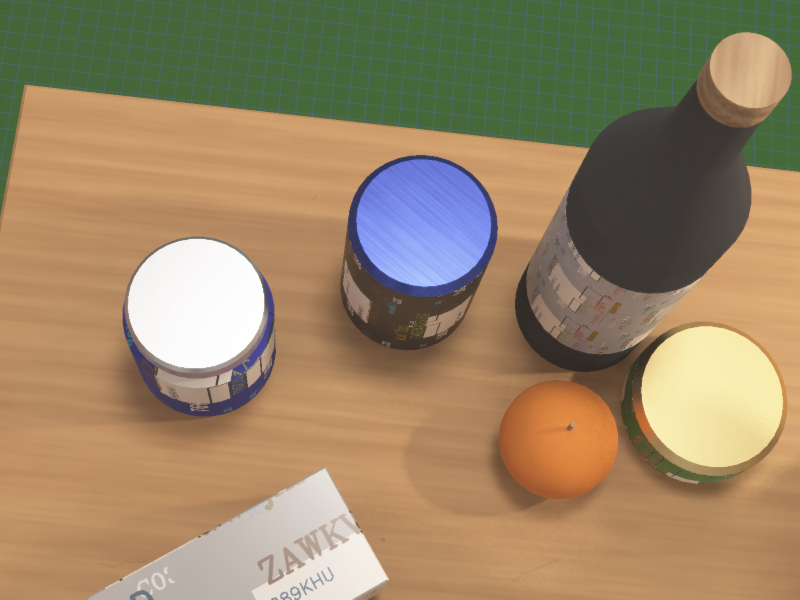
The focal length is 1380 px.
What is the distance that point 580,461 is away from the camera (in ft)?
2.31

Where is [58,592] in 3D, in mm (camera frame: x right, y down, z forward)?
(-177, 152, 716)

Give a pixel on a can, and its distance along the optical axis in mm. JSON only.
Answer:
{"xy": [704, 403], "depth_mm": 737}

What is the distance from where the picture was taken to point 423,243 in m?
0.67

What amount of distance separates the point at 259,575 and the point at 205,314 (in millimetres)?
128

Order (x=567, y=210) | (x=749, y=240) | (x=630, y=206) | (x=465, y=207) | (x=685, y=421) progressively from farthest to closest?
(x=749, y=240) → (x=685, y=421) → (x=465, y=207) → (x=567, y=210) → (x=630, y=206)

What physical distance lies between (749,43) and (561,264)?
0.610 ft

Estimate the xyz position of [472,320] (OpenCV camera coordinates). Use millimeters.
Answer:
(41, 12, 777)

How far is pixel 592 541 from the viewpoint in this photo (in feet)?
2.45

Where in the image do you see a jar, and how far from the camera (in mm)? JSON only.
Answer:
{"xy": [200, 326], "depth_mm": 666}

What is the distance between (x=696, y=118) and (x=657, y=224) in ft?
0.22

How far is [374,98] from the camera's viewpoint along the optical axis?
1646mm

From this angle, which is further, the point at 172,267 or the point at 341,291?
the point at 341,291

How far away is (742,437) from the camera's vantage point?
0.73 m

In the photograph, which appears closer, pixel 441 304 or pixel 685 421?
pixel 441 304

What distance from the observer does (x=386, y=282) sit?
666 millimetres

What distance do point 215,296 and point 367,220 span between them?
3.25 inches

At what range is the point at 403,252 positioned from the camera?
669 mm

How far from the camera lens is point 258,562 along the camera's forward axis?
0.66 metres
